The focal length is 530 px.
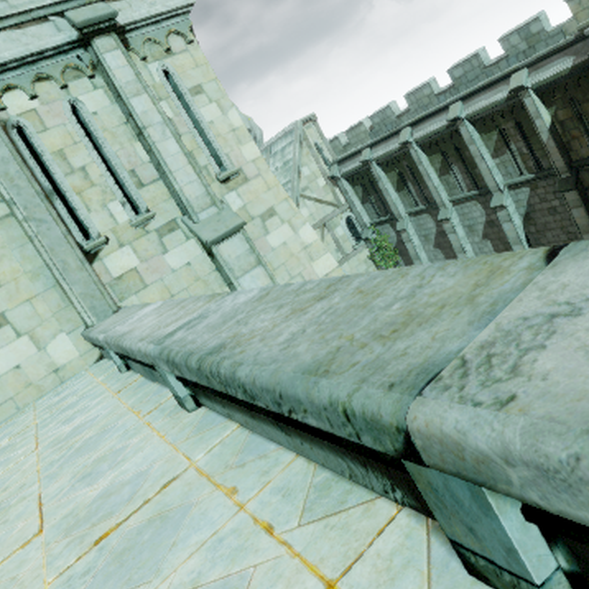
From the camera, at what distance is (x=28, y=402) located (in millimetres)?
9140

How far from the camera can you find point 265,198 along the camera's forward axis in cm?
1105

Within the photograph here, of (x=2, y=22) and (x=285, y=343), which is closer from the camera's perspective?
(x=285, y=343)

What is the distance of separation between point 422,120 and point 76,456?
2352 centimetres

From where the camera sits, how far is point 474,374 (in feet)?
4.00

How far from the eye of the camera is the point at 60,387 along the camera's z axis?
29.6 feet

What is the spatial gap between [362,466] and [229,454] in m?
1.28

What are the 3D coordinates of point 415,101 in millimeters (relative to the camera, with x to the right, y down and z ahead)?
(7023, -11254, 28851)

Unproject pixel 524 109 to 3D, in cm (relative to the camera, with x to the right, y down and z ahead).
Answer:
(937, -756, 1997)

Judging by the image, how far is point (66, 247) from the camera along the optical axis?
8950 mm

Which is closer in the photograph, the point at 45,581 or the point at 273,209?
the point at 45,581

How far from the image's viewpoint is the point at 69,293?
8.94 metres

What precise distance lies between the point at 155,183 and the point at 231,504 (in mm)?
8485

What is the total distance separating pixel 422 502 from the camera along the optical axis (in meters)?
1.74

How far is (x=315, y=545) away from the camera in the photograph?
2.01m

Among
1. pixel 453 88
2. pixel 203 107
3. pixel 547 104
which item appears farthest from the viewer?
pixel 453 88

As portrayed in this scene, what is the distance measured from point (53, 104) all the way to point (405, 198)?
22.4 meters

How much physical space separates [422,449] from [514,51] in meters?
26.1

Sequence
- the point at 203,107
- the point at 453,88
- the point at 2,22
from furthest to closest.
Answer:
the point at 453,88, the point at 203,107, the point at 2,22

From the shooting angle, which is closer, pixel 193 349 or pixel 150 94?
pixel 193 349

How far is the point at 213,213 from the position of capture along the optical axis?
33.7 ft

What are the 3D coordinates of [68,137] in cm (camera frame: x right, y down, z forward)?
(-404, -287, 951)

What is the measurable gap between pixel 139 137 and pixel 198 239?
2220mm
